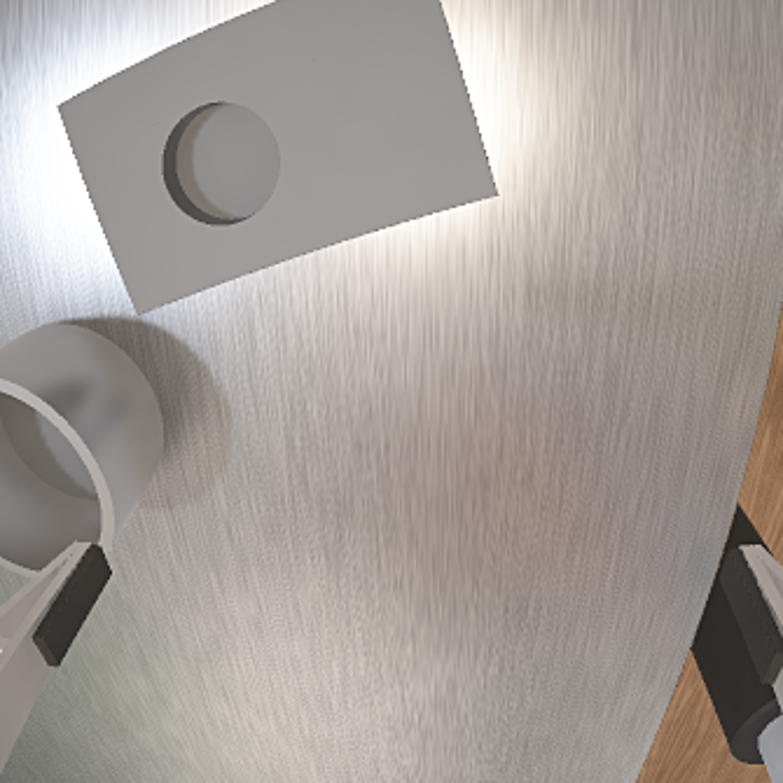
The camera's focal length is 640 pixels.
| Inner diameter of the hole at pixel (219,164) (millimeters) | 41 |
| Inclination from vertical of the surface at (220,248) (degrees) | 90 |
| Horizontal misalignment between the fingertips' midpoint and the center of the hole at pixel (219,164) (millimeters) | 79 |
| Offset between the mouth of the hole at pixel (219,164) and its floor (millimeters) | 12 |
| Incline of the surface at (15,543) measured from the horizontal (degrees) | 90 |
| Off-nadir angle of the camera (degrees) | 25 |
